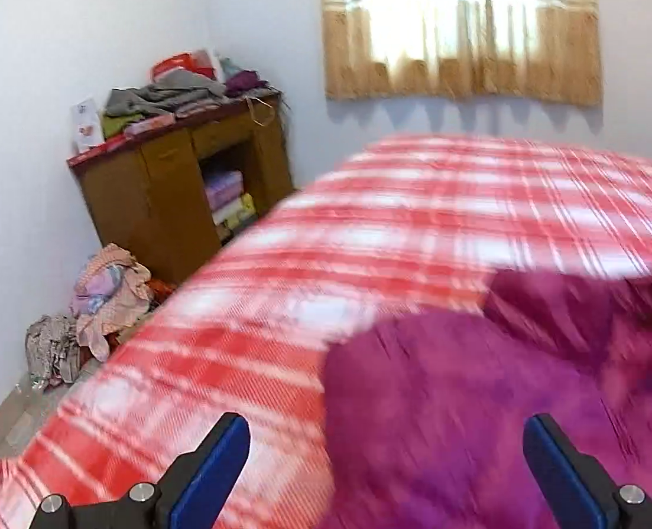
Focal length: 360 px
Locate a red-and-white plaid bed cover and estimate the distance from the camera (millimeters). (500, 214), 492 mm
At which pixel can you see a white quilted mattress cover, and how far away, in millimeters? can't see any white quilted mattress cover
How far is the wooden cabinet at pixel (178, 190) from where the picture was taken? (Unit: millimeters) 1416
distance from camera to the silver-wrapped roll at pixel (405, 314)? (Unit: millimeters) no silver-wrapped roll in this image
